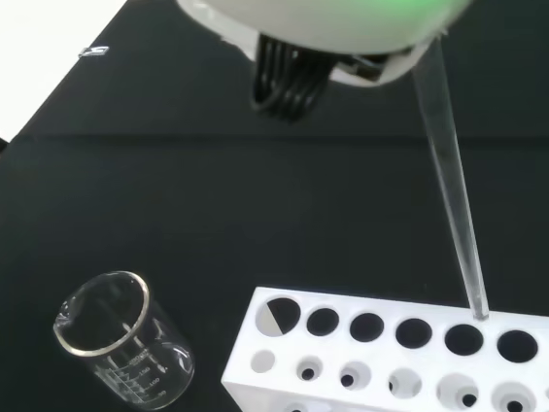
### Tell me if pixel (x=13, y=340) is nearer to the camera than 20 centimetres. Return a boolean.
False

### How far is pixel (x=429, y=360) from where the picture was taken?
About 34.4 centimetres

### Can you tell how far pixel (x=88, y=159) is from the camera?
About 73.5 centimetres

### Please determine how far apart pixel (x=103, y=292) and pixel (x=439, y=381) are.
About 26.0 centimetres

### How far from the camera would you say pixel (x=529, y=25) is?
About 68.5 centimetres

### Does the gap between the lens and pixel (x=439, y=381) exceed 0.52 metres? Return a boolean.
False

